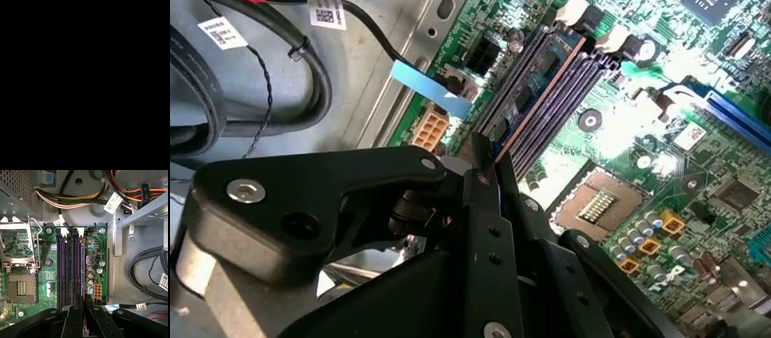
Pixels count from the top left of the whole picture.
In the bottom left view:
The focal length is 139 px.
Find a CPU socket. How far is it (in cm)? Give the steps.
Position in the image: (21, 287)
Endpoints: (7, 288), (35, 288)
Size in the image = 35 − 7 = 28 px
True size ≈ 3.9 cm
Distance from the camera = focal length × true size / size in the image = 139 × 3.9 / 28 = 19.4 cm
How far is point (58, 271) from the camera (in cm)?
18.5
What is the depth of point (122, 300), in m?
0.204
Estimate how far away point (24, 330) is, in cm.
8.2
